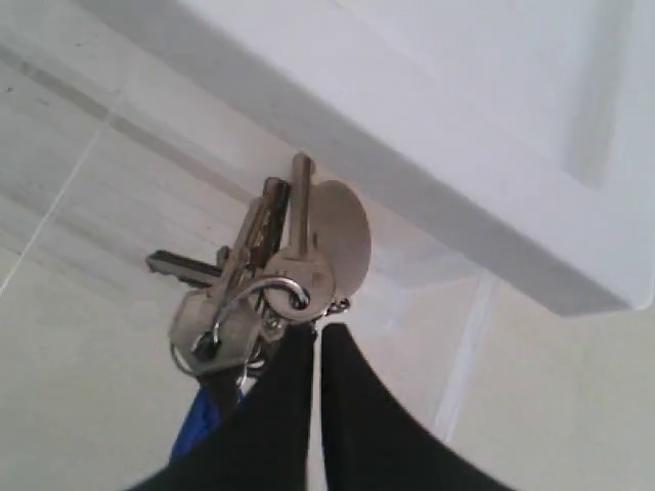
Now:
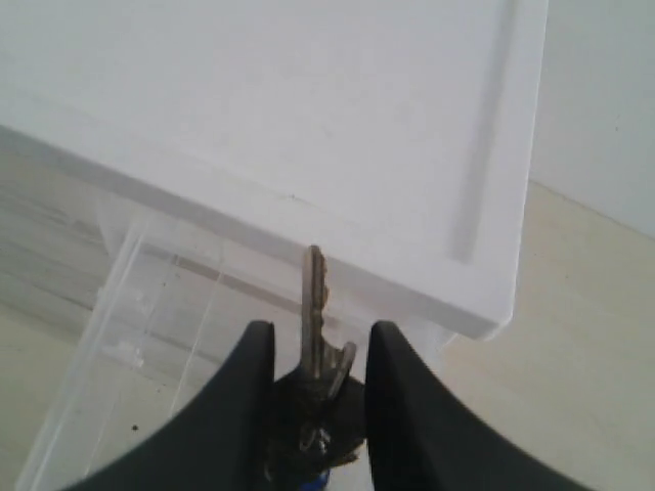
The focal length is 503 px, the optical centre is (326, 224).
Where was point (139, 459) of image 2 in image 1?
on the gripper
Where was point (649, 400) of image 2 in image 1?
[595, 321]
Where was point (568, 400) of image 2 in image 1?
[522, 314]
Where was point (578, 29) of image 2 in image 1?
out of view
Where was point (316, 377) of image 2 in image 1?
moved
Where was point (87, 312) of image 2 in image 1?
out of view
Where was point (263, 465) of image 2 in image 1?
on the gripper
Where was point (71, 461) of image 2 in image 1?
out of view
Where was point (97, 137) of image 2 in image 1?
out of view
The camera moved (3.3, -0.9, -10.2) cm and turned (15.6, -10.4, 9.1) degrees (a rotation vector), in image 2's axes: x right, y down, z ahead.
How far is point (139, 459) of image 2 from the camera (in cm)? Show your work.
In image 1: it moves with the camera, so can't triangulate
Depth ≈ 6.5 cm
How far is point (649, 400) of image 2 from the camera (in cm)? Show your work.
In image 1: (595, 321)
Lens distortion: small
Corrected for the turn = (595, 321) rotated by (-15.6, 10.4, -9.1) degrees = (788, 435)
Shift in x = 788 - 649 = 139 px
Pixels from centre = 788 - 326 = 462 px
Depth = (focal length × move right - pixels from centre × move ahead) / shift = (503 × 3.3 - 462 × (-10.2)) / 139 = (1659.9 - (-4712.4)) / 139 = 6372.3 / 139 = 45.8 cm
